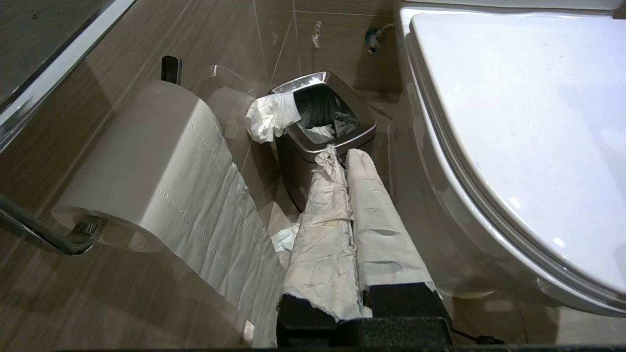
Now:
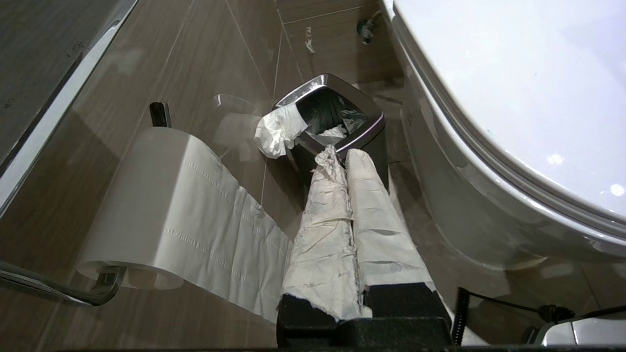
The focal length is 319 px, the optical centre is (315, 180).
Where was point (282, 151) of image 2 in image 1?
[270, 138]
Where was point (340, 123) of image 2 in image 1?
[330, 123]
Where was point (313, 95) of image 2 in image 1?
[311, 89]
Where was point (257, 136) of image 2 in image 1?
[248, 116]
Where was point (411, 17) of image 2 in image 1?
[424, 38]
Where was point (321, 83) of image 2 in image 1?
[321, 79]
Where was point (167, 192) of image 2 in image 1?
[165, 152]
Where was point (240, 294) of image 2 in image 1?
[211, 271]
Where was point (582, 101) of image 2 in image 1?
[563, 156]
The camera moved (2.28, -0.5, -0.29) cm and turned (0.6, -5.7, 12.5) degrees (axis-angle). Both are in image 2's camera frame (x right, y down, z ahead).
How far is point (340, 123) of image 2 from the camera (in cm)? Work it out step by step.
Match in image 1: (330, 123)
Lens distortion: small
Without the rotation = (330, 123) rotated by (-0.6, 5.7, -12.5) degrees = (349, 121)
Parallax in x = 349 − 340 = 9 px, too small to triangulate
Estimated depth ≈ 80.6 cm
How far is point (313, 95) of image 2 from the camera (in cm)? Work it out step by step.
Match in image 1: (311, 89)
Lens distortion: small
Without the rotation = (311, 89) rotated by (-0.6, 5.7, -12.5) degrees = (323, 92)
Parallax in x = 323 − 313 = 10 px
Pixels from centre = 323 − 315 = 8 px
Depth = (focal length × move right − pixels from centre × move ahead) ÷ parallax = (319 × 2.28 − 8 × (-0.29)) ÷ 10 = (727.32 − (-2.32)) ÷ 10 = 729.64 ÷ 10 = 73.0 cm
